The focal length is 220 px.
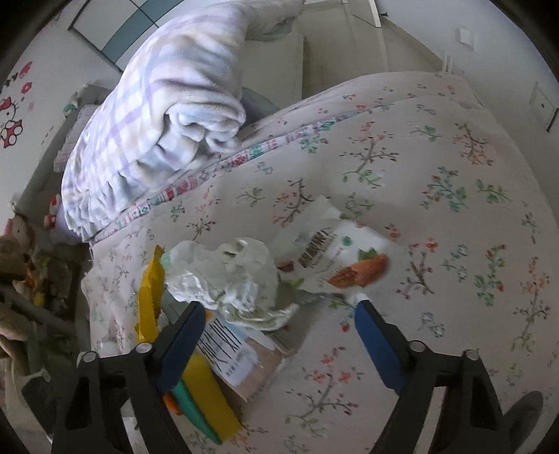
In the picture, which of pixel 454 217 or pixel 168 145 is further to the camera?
pixel 168 145

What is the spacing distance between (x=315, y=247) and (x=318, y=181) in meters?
0.07

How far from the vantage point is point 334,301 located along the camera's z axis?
15.8 centimetres

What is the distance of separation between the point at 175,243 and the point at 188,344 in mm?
204

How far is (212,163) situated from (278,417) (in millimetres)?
296

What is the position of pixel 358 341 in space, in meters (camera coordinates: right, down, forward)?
(0.057, 0.071, 0.141)

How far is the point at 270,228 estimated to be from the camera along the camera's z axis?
202 mm

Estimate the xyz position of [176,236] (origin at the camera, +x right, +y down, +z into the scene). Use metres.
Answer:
(-0.137, -0.011, 0.260)

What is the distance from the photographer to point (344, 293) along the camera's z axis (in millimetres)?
138

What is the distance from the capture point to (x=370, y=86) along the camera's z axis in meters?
0.21

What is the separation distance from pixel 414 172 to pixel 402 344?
157 millimetres

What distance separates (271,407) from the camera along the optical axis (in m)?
0.15

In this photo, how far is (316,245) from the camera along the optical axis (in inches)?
6.62

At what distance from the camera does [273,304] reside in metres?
0.14

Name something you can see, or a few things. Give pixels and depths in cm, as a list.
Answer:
- almond snack packet [342,258]: 15.6 cm
- barcode [237,356]: 13.3 cm
- crumpled white wrapper [227,276]: 14.0 cm
- folded checked blanket [157,112]: 14.7 cm

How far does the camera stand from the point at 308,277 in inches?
6.41

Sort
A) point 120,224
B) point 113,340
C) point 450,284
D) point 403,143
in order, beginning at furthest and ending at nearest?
point 120,224
point 113,340
point 403,143
point 450,284

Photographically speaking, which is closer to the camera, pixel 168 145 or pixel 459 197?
pixel 459 197
